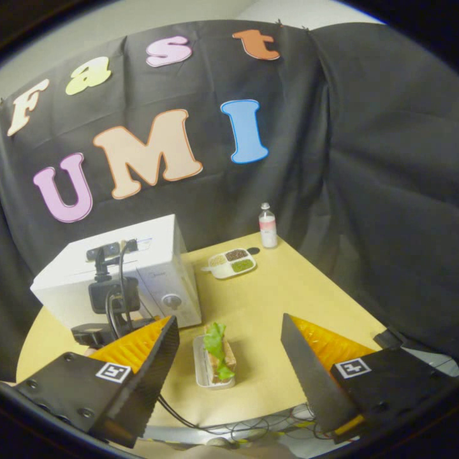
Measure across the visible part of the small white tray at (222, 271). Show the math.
Physical span ≈ 18.1 cm
Edge pixels: (203, 271), (252, 257)
Apparent span = √((252 − 203)² + (271 − 257)²) = 51 px
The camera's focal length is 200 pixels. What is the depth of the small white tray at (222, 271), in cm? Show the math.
Depth = focal length × physical span / apparent span = 200 × 18.1 / 51 = 71.0 cm
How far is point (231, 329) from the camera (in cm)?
45.7
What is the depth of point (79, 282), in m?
0.356
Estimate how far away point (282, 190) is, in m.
0.840
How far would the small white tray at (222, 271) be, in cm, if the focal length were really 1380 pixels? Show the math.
Depth = focal length × physical span / apparent span = 1380 × 18.1 / 51 = 489.8 cm
